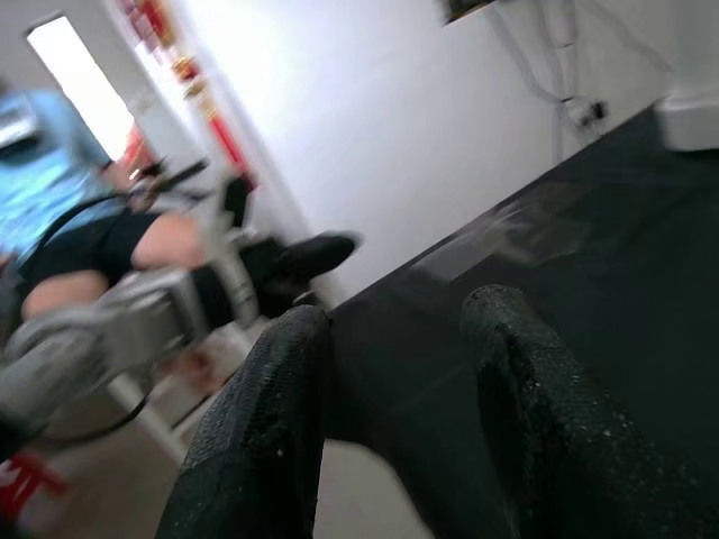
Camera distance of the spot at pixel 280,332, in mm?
Maybe 83 mm.

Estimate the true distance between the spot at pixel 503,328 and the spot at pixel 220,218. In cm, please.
About 26.2 cm, straight-line.

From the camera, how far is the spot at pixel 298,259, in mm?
I'd say 315 mm.

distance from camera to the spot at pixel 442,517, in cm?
The depth is 18.8 cm.

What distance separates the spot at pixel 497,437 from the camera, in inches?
Its depth is about 3.1 in.

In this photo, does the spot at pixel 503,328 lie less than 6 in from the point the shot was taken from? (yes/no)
Yes.

